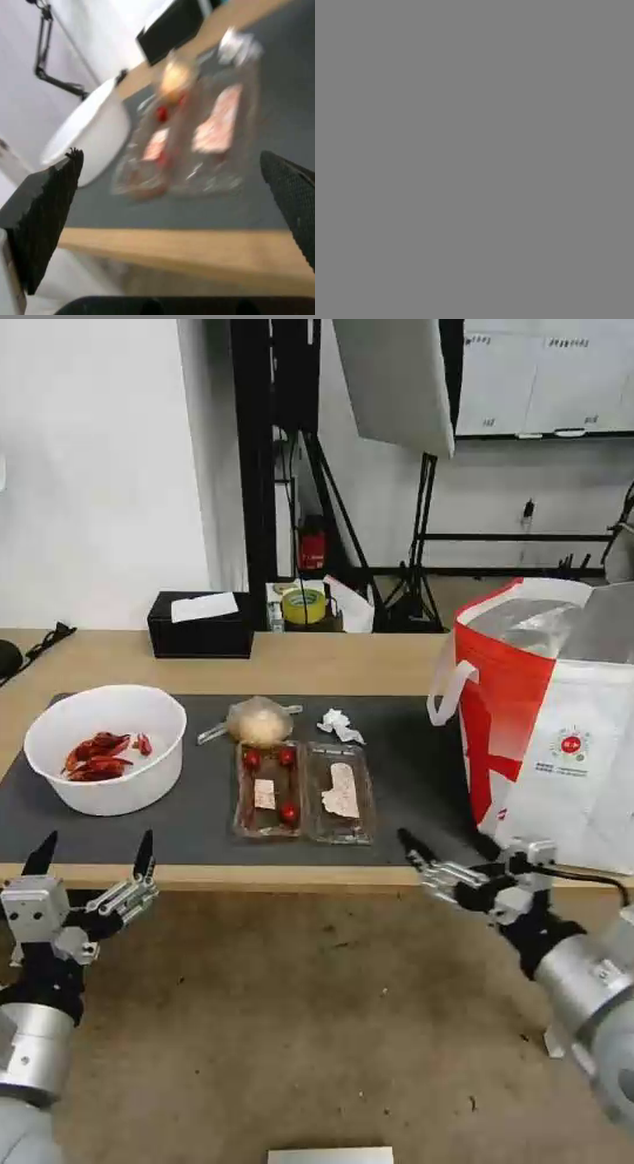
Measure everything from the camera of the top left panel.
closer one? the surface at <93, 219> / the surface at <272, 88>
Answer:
surface at <272, 88>
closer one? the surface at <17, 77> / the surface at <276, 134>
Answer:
surface at <276, 134>
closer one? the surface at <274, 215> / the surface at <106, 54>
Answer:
surface at <274, 215>
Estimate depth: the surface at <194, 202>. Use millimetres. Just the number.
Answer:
265
